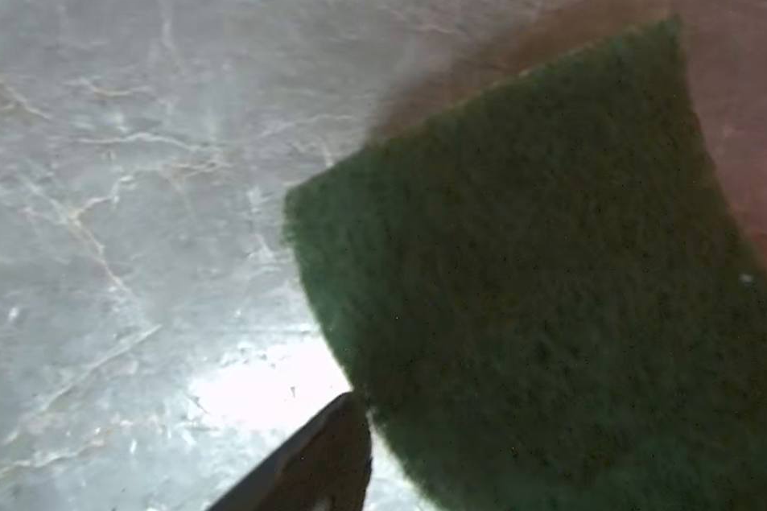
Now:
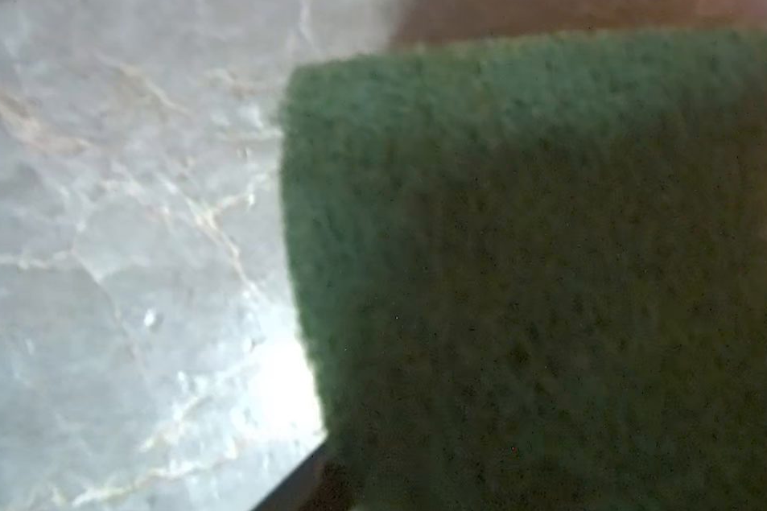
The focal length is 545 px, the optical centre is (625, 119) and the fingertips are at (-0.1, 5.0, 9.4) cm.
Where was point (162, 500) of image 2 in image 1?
[27, 490]
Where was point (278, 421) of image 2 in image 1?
[143, 406]
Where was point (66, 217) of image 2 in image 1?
out of view
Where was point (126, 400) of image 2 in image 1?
out of view
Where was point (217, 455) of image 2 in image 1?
[84, 443]
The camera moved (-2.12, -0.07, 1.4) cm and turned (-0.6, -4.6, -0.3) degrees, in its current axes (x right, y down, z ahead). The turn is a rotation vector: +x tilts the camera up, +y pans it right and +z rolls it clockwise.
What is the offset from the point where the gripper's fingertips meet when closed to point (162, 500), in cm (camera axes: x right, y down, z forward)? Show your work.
Same point in image 1: (27, 490)
Lens distortion: small
With the camera's turn undone = (27, 490) rotated by (0.6, 4.6, 0.3) degrees = (118, 451)
Parallax in y = 451 - 500 = -49 px
Pixels from centre = 451 - 119 = 332 px
Depth = (focal length · move down - pixels from centre · move ahead) / parallax = (545 · (-0.07) - 332 · 1.4) / (-49) = (-38.15 - 464.8) / (-49) = -502.95 / (-49) = 10.3 cm
Right of the camera ≈ -8.8 cm
Down from the camera ≈ 6.8 cm
From the fingertips = (right, down, depth) - fingertips = (-8.8, 6.8, 10.3) - (-0.1, 5.0, 9.4) = (-8.7, 1.8, 0.9) cm
Between the fingers? no
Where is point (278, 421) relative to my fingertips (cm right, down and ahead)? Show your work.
Same point in image 1: (143, 406)
Lens distortion: small
With the camera's turn undone = (143, 406) rotated by (0.6, 4.6, 0.3) degrees = (217, 379)
Parallax in x = 217 - 278 = -61 px
Pixels from centre = 217 - 625 = -408 px
Depth = (focal length · move right - pixels from centre · move ahead) / parallax = (545 · (-2.12) - (-408) · 1.4) / (-61) = (-1155.4 - (-571.2)) / (-61) = -584.2 / (-61) = 9.6 cm
Right of the camera ≈ -6.2 cm
Down from the camera ≈ 5.0 cm
From the fingertips = (right, down, depth) - fingertips = (-6.2, 5.0, 9.6) - (-0.1, 5.0, 9.4) = (-6.1, 0.0, 0.2) cm
Between the fingers? no
